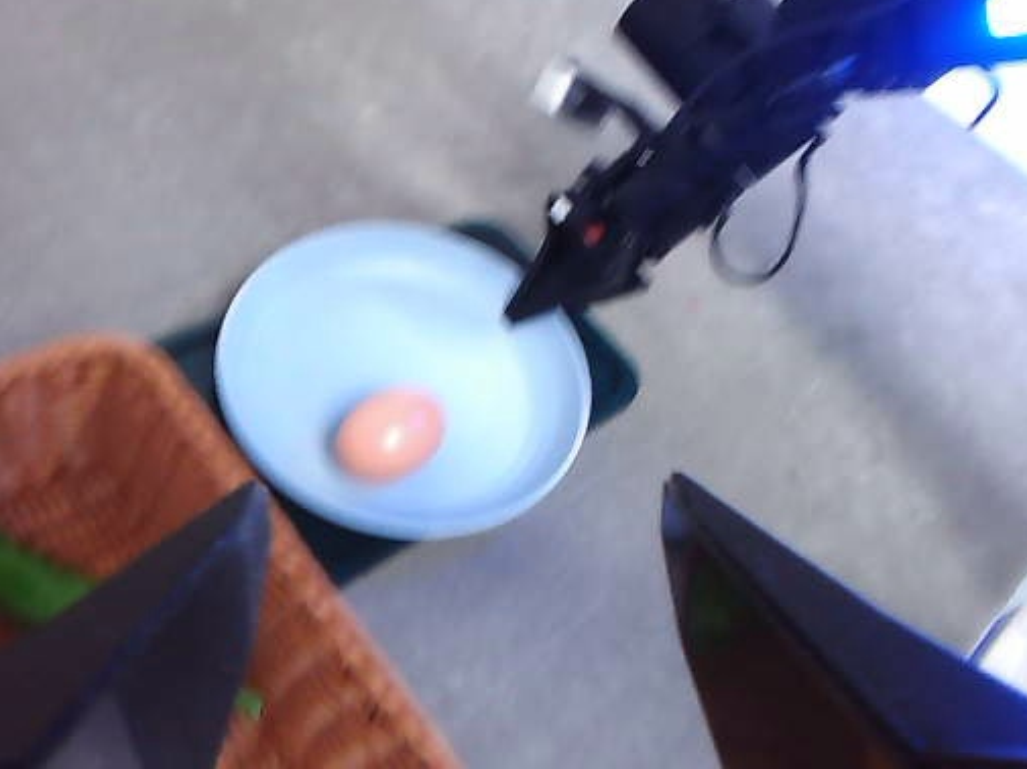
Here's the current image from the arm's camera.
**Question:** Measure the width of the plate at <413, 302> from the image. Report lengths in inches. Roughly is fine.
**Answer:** 8 in

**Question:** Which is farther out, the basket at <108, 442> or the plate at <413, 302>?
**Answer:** the plate

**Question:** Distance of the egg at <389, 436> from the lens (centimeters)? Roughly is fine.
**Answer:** 47 cm

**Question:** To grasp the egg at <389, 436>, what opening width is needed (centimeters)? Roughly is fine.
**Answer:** 6 cm

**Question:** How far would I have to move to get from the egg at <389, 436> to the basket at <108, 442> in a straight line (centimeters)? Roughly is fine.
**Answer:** 13 cm

